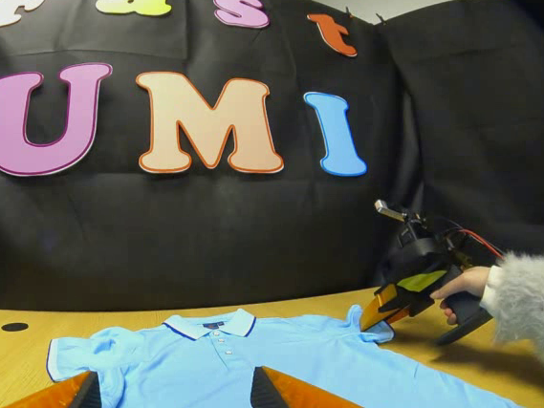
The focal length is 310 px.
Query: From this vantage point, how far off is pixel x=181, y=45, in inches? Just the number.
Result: 27.3
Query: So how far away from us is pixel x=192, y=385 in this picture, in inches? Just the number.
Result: 10.0
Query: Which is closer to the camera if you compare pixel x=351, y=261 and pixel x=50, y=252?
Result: pixel x=50, y=252
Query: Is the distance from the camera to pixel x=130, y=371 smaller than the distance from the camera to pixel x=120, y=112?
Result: Yes
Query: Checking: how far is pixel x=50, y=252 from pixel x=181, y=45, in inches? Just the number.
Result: 26.4
